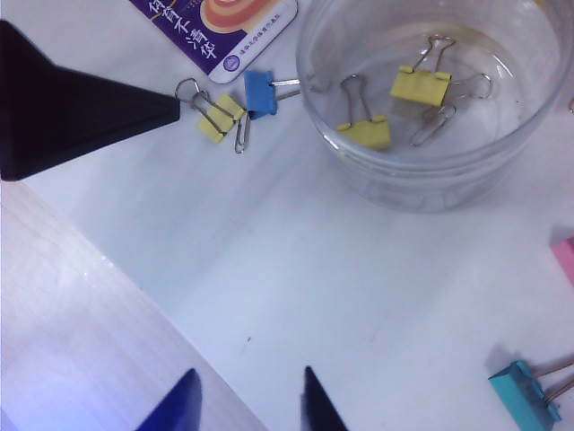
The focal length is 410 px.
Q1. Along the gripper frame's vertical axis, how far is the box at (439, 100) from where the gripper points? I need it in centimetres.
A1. 2.6 cm up

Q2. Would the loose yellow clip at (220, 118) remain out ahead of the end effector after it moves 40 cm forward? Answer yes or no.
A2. No

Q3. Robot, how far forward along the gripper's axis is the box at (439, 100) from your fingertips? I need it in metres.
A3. 0.135 m

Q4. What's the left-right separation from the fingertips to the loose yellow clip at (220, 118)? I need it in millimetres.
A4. 37 mm to the left

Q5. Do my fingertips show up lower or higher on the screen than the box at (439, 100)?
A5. Lower

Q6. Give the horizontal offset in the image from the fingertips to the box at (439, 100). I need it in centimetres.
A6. 7.7 cm to the right

